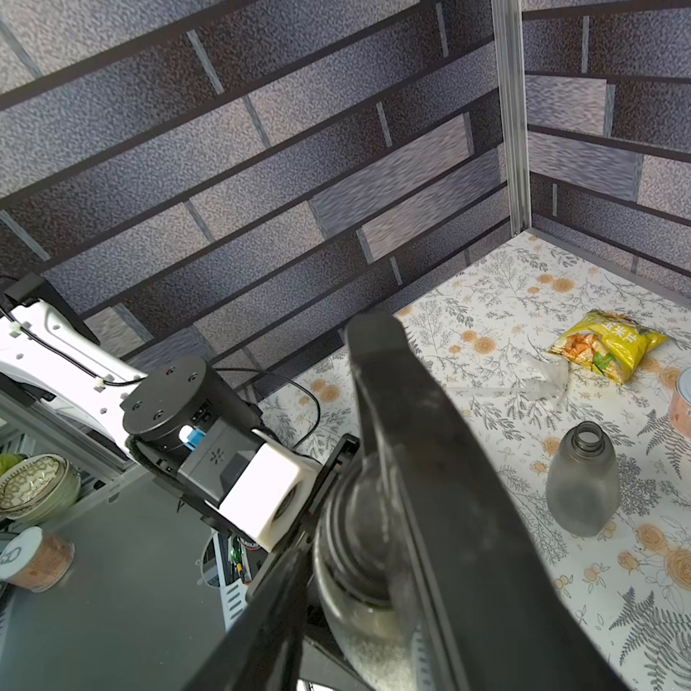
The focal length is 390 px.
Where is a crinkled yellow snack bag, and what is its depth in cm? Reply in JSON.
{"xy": [607, 341], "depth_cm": 59.2}
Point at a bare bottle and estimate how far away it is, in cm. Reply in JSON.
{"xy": [584, 476], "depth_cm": 40.0}
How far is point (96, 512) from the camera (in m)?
0.710
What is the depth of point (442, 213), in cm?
85.0
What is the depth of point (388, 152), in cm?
72.0
